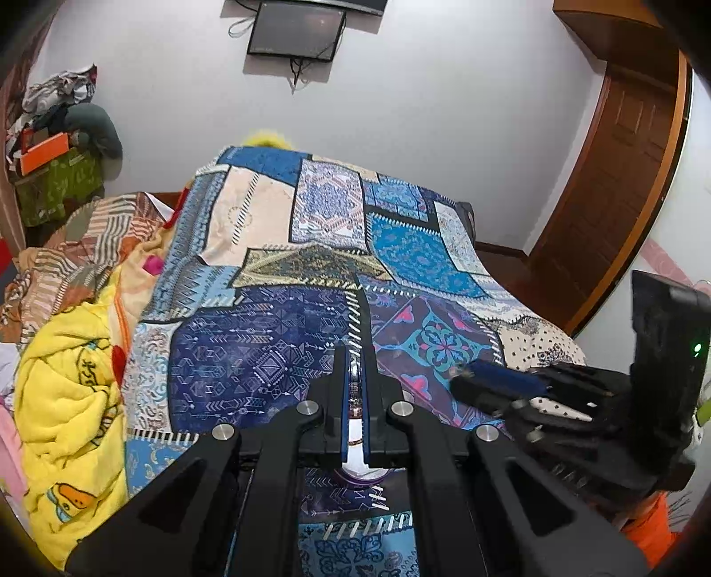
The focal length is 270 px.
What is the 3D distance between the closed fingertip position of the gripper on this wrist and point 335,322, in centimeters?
16.2

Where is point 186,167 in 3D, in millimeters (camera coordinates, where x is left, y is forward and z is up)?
(901, 1144, 627)

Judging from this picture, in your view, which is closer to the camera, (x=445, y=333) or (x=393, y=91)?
(x=445, y=333)

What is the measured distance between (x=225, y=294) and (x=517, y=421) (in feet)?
0.984

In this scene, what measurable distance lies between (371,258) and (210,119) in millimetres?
1186

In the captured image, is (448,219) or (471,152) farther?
(471,152)

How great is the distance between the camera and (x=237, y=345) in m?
0.240

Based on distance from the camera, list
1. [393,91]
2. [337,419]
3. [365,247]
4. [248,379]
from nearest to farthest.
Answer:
[337,419]
[248,379]
[365,247]
[393,91]

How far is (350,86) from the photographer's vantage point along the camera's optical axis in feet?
3.512

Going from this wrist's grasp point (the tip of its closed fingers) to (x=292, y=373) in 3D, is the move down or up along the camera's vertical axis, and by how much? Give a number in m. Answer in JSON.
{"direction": "down", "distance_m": 0.046}

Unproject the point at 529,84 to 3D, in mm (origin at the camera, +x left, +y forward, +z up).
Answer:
(-1099, 1098, 1277)

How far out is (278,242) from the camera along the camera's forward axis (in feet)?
1.632

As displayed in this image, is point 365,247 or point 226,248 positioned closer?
point 226,248

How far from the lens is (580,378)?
134mm

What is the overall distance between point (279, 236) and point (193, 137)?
3.549 ft

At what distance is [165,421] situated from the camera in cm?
19.0

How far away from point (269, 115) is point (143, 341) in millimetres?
1254

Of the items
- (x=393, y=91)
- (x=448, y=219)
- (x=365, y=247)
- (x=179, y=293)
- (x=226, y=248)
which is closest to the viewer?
(x=179, y=293)

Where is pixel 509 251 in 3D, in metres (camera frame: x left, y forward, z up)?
(-1.304, 2.054, 0.291)

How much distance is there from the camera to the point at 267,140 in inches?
46.05

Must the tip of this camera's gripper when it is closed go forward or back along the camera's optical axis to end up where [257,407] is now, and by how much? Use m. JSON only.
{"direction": "forward", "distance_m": 0.076}

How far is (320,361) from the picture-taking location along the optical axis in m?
0.264

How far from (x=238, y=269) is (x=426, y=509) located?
1.262 feet

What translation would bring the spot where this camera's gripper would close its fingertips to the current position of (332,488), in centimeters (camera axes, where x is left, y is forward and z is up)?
(1.9, 4.4, -12.9)

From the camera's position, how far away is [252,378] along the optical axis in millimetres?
219

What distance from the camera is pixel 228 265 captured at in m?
0.391

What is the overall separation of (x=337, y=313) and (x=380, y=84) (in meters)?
1.305
